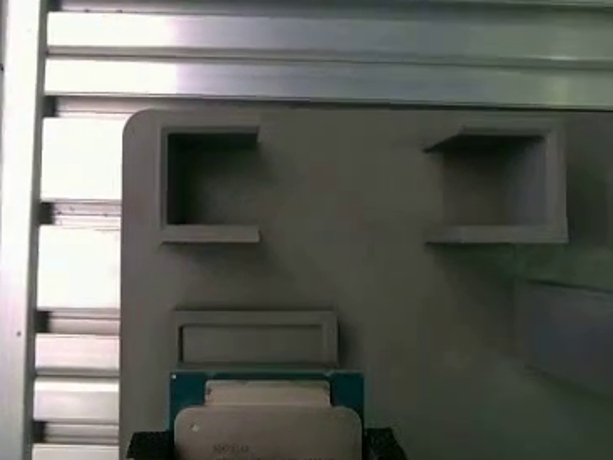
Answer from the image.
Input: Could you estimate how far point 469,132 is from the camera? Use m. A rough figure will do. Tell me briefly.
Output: Around 0.21 m.
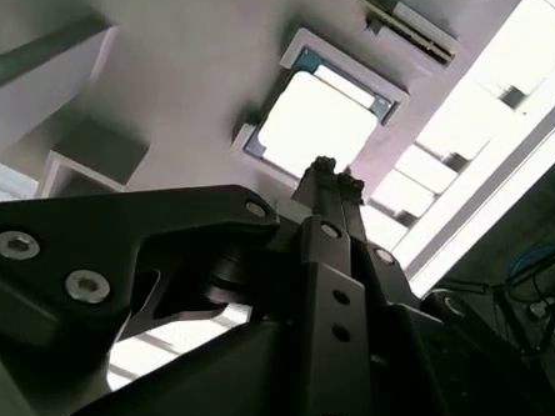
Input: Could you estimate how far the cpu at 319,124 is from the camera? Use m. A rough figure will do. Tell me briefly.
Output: Around 0.22 m.
